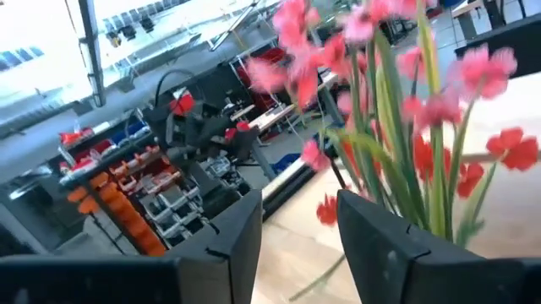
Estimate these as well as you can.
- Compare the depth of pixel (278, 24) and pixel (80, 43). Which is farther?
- Pixel (80, 43)
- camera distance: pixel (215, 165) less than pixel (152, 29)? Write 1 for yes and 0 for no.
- 1
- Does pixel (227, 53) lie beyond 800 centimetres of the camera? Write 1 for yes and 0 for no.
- 0
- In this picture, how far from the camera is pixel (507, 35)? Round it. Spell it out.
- Two hundred seven centimetres
